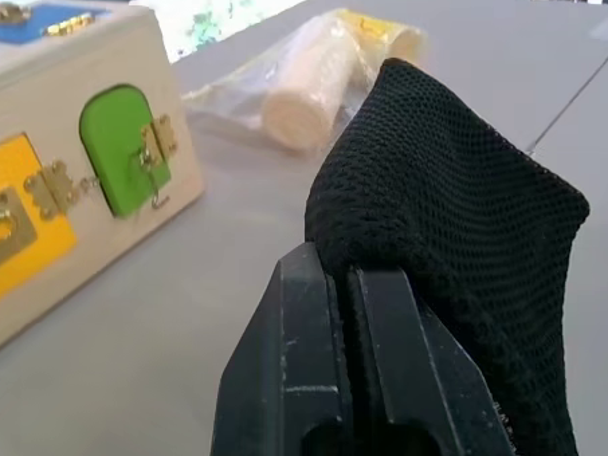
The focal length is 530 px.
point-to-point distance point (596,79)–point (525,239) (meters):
0.379
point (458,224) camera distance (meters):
0.116
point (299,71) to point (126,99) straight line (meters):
0.132
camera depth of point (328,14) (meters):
0.445
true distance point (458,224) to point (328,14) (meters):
0.375
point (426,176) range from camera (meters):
0.115
